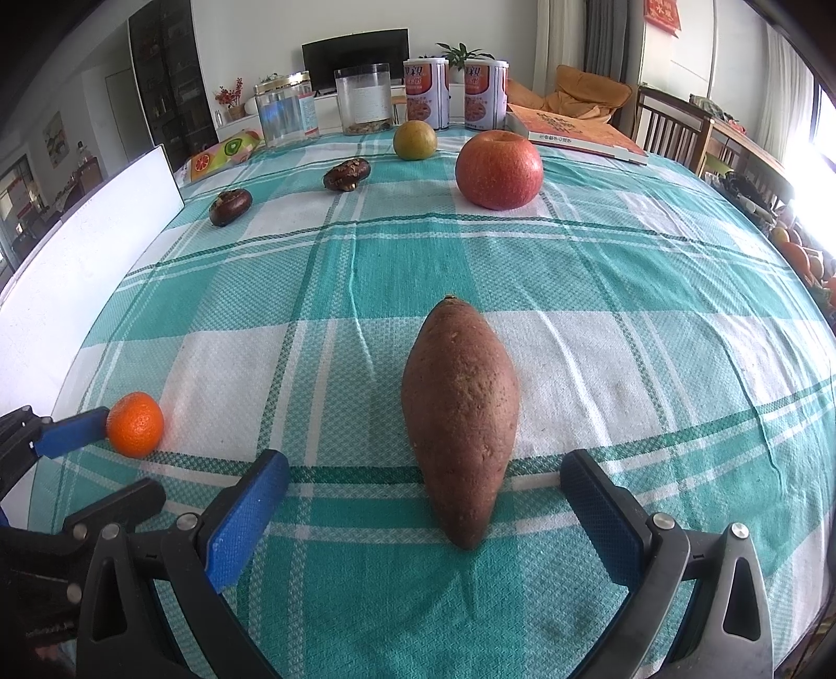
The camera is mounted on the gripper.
What's the actual width across the sweet potato @ column 460, row 387? Answer: 1.4 inches
Depth to the red apple @ column 497, row 166, please. Answer: 7.3 inches
